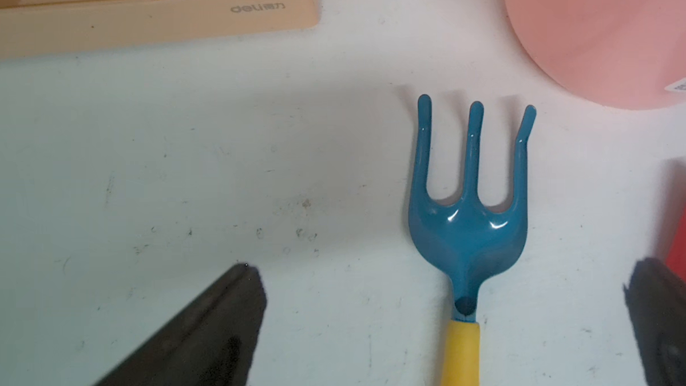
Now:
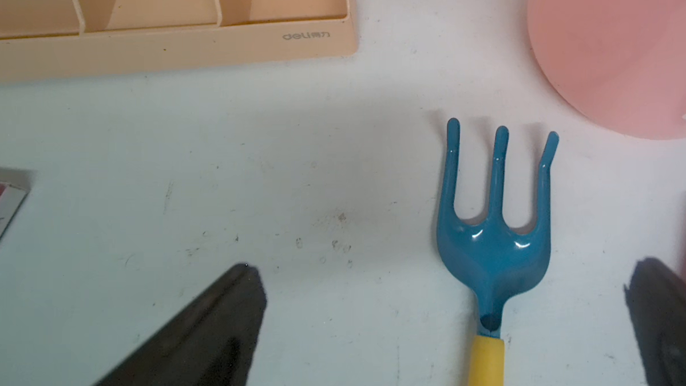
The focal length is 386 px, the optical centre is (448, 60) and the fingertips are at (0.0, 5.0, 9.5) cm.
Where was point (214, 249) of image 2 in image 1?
[165, 245]
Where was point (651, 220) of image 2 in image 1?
[629, 191]
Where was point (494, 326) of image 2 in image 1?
[469, 310]
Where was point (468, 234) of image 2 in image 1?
[441, 216]
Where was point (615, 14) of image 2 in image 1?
out of view
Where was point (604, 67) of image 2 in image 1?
[584, 37]
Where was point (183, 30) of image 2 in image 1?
[112, 4]
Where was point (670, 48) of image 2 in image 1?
[656, 16]
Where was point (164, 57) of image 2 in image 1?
[92, 35]
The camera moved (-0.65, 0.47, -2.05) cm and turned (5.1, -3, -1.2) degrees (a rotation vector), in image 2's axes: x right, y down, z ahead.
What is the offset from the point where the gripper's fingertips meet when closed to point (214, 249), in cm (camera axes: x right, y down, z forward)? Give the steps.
Match in image 1: (165, 245)
Lens distortion: small
Without the rotation = (165, 245) rotated by (-5.1, 3, 1.2) degrees = (179, 275)
Parallax in x = 179 - 214 = -35 px
Pixels from centre = 179 - 448 = -269 px
Depth = (focal length * move right - pixels from centre * move ahead) / parallax = (386 * (-0.65) - (-269) * (-2.05)) / (-35) = (-250.9 - 551.45) / (-35) = -802.35 / (-35) = 22.9 cm
Right of the camera ≈ -13.9 cm
Down from the camera ≈ 10.6 cm
Offset = (right, down, depth) - fingertips = (-13.9, 10.6, 22.9) - (0.0, 5.0, 9.5) = (-13.9, 5.6, 13.4) cm
Between the fingers? no
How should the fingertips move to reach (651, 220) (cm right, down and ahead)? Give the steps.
Match in image 1: (629, 191)
Lens distortion: small, but non-square pixels can throw off triangulation
Depth ≈ 25.7 cm
Right of the camera ≈ 13.6 cm
Down from the camera ≈ 10.0 cm
Offset = (right, down, depth) - fingertips = (13.6, 10.0, 25.7) - (0.0, 5.0, 9.5) = (13.6, 5.0, 16.2) cm
Between the fingers? no
